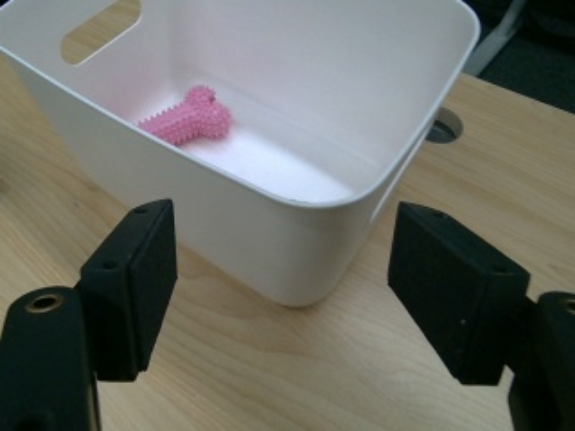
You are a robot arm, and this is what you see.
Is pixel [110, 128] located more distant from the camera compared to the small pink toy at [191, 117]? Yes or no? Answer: no
